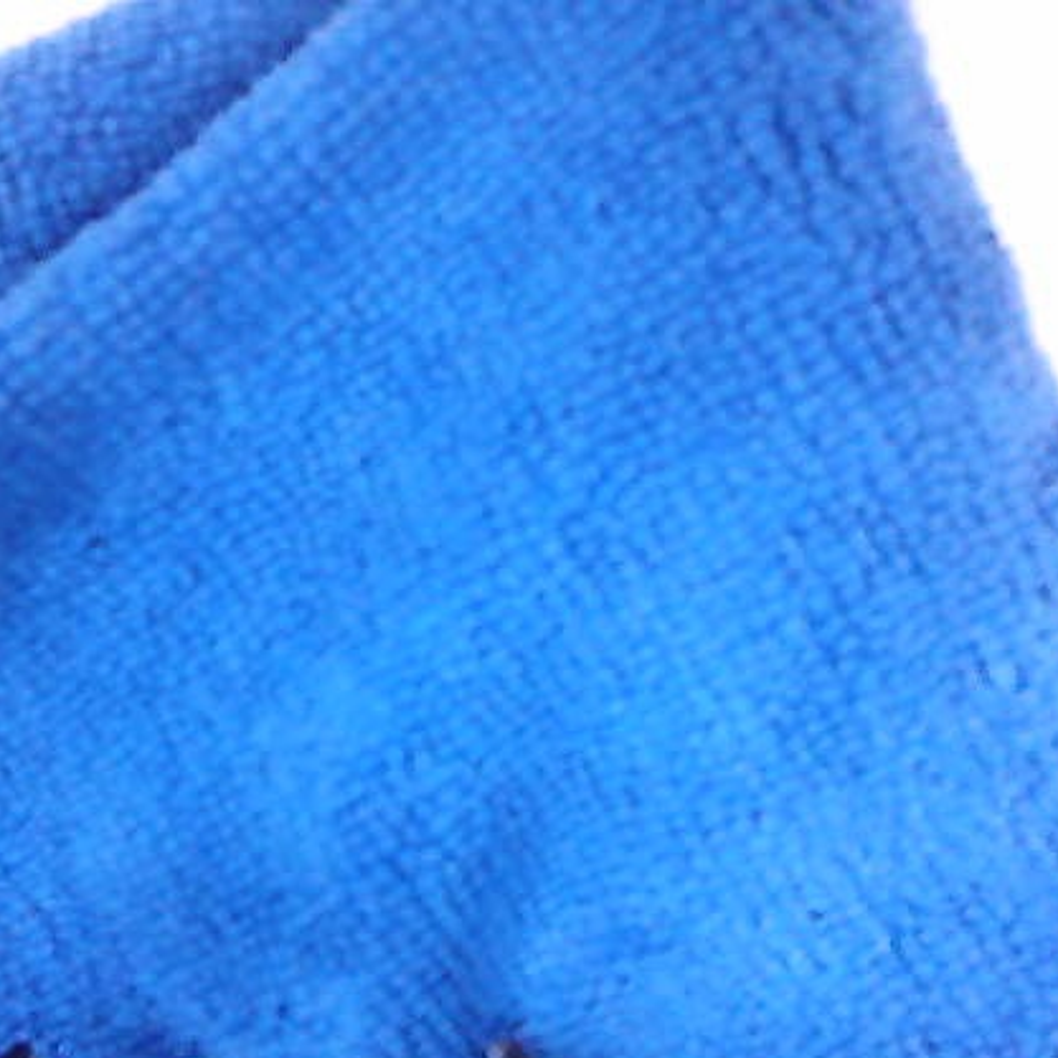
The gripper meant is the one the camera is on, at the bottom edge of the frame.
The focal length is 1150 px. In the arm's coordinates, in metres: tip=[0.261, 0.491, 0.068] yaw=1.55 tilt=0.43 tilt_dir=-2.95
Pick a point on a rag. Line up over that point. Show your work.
Rag: pixel (361, 584)
Going straight down, the gripper lands at: (295, 984)
Offset right in the image ≈ 0.005 m
Offset up in the image ≈ 0.038 m
Image right, in the arm's axes = (cos(yaw), sin(yaw)) = (cos(1.55), sin(1.55)) = (0.021, 1.000)
Image up, in the arm's axes = (-sin(yaw), cos(yaw)) = (-1.000, 0.021)
Move = offset right × image right + offset up × image up = 0.005 × (0.021, 1.000) + 0.038 × (-1.000, 0.021) = (-0.038, 0.006) m
New position = tip + move = (0.261, 0.491) + (-0.038, 0.006) = (0.223, 0.497) m
Distance to move = √((-0.038)² + 0.006²) = 0.038 m
Lined up before the move (within 0.02 m)? 0.038 ≥ 0.02, so no
